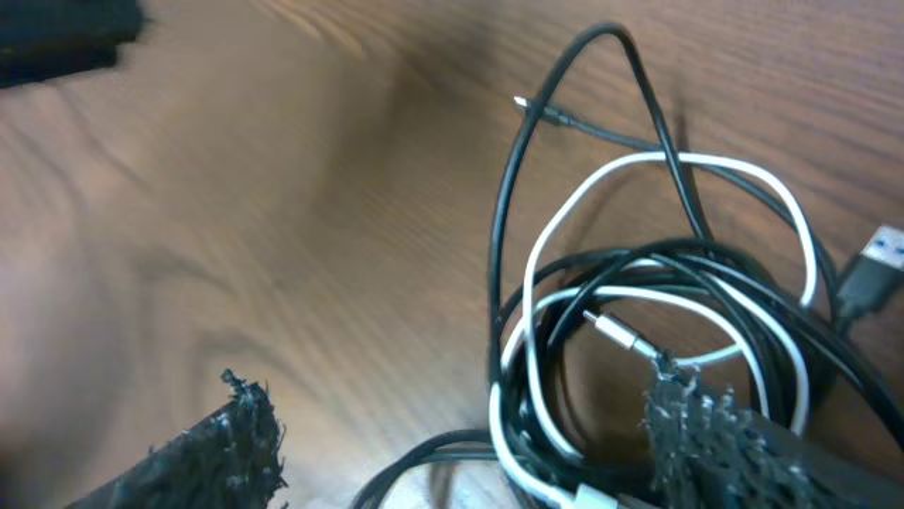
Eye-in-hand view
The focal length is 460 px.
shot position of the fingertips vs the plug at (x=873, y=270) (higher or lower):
lower
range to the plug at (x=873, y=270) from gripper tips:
0.18 m
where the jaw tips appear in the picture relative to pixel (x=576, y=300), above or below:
below
